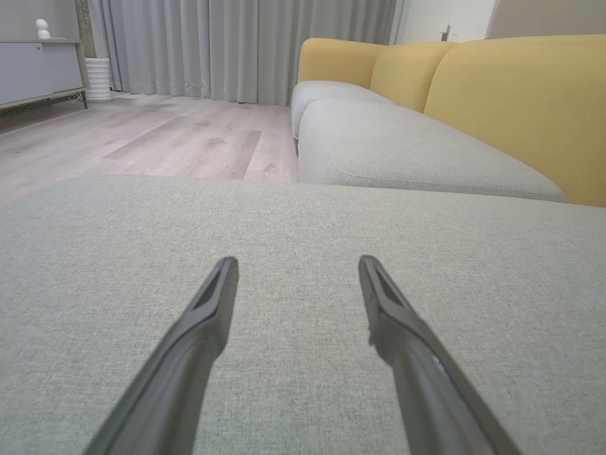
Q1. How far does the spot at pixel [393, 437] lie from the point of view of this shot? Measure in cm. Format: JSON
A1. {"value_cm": 15.0}

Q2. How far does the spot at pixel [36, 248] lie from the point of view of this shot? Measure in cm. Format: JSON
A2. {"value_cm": 25.4}

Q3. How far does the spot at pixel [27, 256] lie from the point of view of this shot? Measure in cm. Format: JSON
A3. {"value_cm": 24.4}

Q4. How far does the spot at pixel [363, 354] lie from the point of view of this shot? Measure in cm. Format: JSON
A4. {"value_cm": 18.7}

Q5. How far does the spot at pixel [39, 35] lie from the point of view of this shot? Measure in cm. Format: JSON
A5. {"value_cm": 222.2}

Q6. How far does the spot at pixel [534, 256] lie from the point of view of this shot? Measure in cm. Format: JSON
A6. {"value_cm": 29.7}

